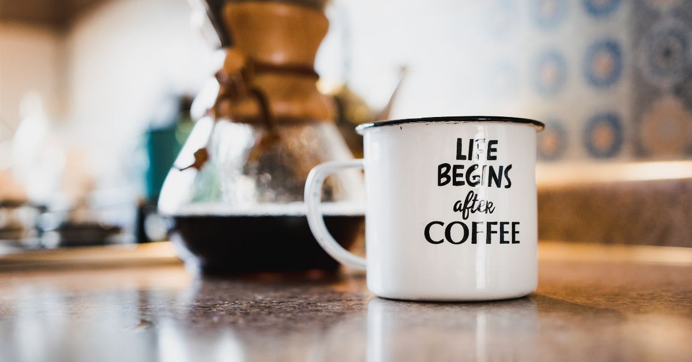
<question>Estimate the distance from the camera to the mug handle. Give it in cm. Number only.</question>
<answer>47.9</answer>
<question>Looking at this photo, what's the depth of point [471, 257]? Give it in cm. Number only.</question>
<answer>42.1</answer>
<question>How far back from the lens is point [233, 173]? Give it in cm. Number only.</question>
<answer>57.3</answer>
